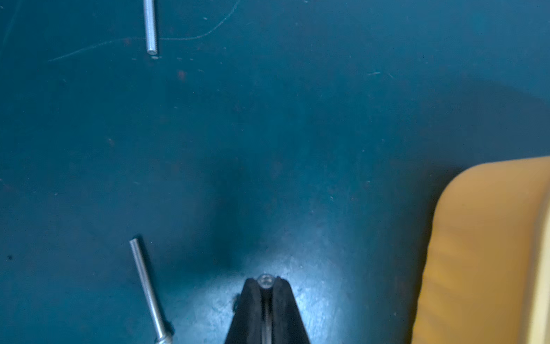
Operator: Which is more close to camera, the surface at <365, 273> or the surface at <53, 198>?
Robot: the surface at <53, 198>
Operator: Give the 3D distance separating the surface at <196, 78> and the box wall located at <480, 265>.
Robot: 164mm
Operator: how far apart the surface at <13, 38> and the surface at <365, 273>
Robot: 225mm
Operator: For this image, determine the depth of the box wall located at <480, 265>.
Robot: 110mm
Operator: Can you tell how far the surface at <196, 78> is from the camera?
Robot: 128mm
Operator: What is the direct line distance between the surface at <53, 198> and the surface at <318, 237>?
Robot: 142mm
